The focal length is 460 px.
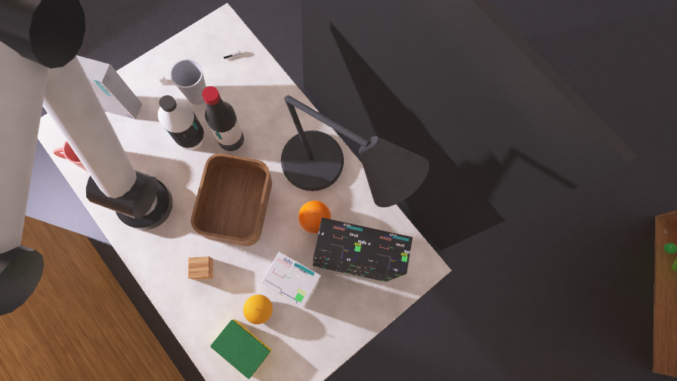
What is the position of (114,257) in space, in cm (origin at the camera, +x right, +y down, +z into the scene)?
(-82.9, 24.7, 169.9)

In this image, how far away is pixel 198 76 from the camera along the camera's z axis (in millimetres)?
1050

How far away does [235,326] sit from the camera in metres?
0.923

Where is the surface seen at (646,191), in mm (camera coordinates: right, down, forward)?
(1269, 5, 1893)

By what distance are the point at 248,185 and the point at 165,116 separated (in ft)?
0.767

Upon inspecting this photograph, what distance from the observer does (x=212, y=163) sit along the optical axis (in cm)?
99.6

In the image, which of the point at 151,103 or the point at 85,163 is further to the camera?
the point at 151,103

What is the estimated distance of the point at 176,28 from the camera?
1.954 m

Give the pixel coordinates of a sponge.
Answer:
(240, 348)

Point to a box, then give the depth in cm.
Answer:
[361, 250], 79.2 cm

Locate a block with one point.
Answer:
(200, 267)

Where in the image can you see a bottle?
(180,122)

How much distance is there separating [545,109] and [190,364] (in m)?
1.421

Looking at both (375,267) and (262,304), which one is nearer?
(375,267)

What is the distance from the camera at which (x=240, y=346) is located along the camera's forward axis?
91.4cm

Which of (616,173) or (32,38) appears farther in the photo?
(616,173)

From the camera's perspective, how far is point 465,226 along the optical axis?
1.438m

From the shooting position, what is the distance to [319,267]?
3.254ft

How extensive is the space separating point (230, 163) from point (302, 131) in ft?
0.650

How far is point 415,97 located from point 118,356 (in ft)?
3.493

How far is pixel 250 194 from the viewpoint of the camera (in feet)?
3.388
